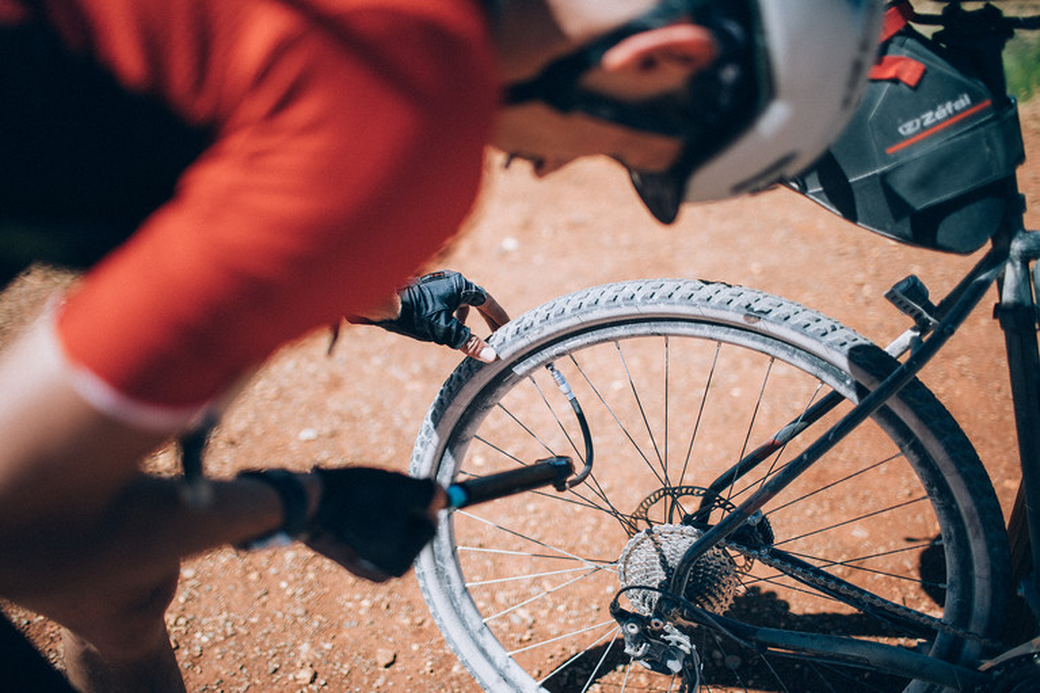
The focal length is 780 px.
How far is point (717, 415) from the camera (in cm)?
139.5
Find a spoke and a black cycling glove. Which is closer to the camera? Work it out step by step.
Spoke: at (852, 521), depth ≈ 105.9 cm
Black cycling glove: at (357, 518), depth ≈ 64.2 cm
Comparison: 64.2 < 105.9
Answer: black cycling glove
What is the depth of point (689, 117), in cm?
57.3
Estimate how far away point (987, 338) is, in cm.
147.6
